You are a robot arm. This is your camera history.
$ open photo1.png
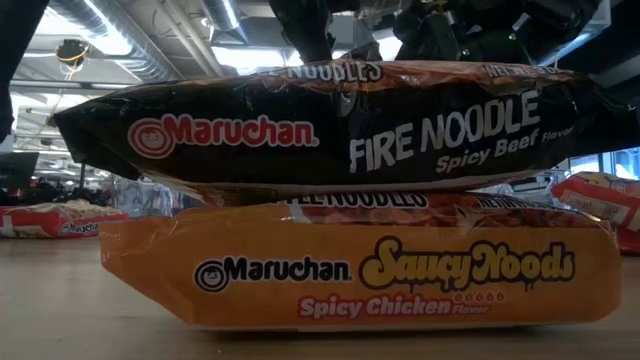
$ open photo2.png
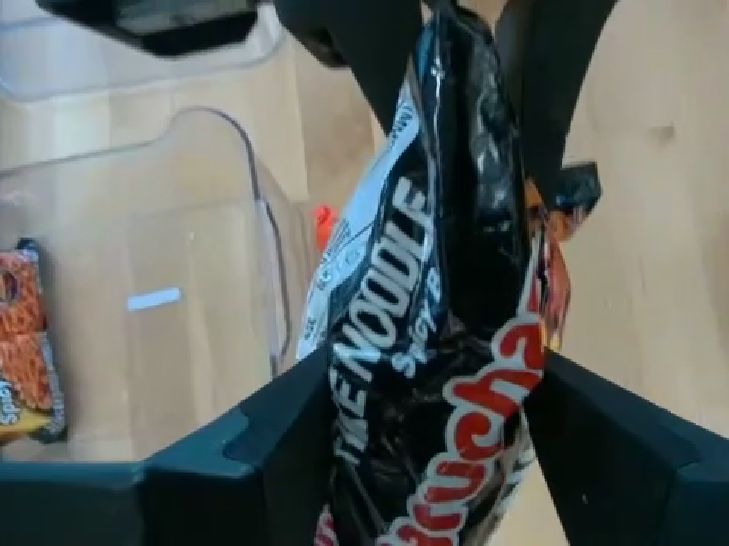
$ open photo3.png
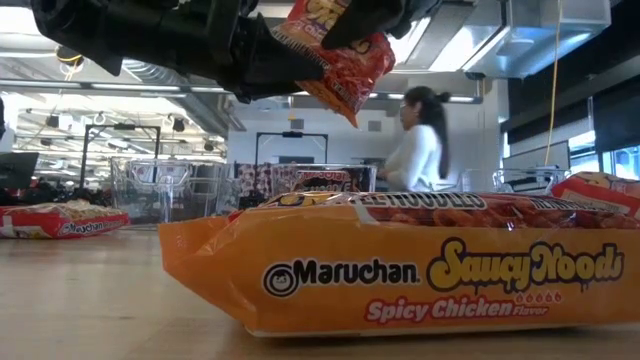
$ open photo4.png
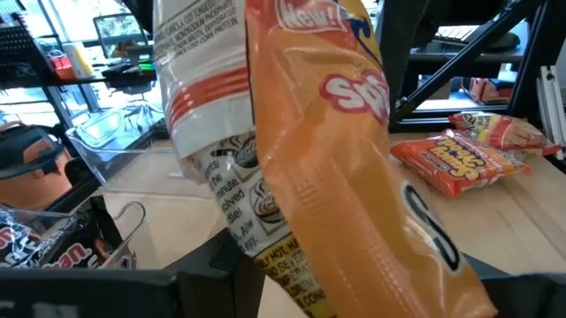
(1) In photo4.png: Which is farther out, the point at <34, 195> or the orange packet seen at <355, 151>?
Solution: The point at <34, 195>.
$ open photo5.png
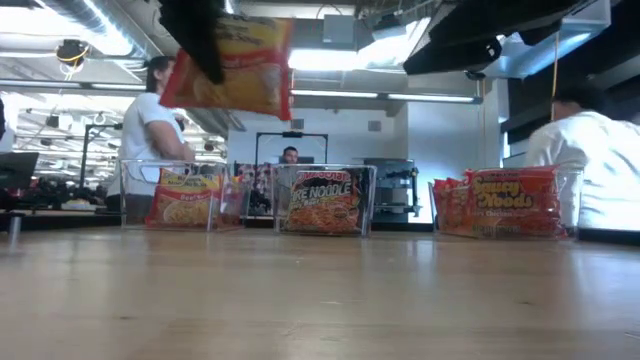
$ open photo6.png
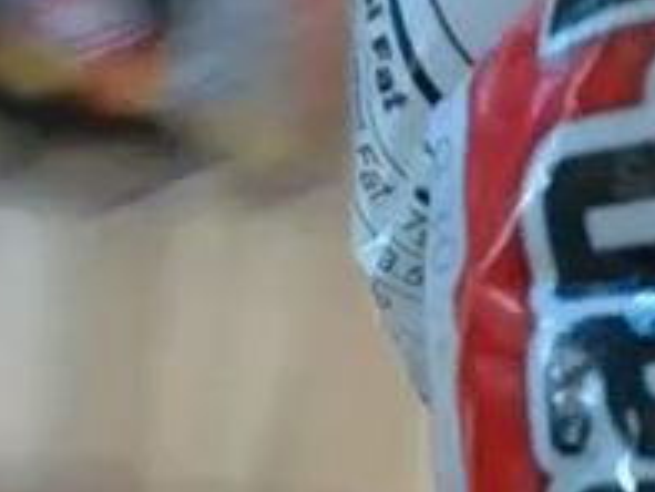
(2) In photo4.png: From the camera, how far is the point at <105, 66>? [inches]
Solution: 80.4 inches.
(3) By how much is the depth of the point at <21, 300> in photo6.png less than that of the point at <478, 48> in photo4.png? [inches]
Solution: 2.5 inches.
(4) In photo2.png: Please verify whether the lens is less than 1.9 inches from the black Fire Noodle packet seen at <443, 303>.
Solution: No.
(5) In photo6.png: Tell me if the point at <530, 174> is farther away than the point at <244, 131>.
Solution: No.
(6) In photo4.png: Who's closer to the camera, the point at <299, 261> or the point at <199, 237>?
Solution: The point at <299, 261>.
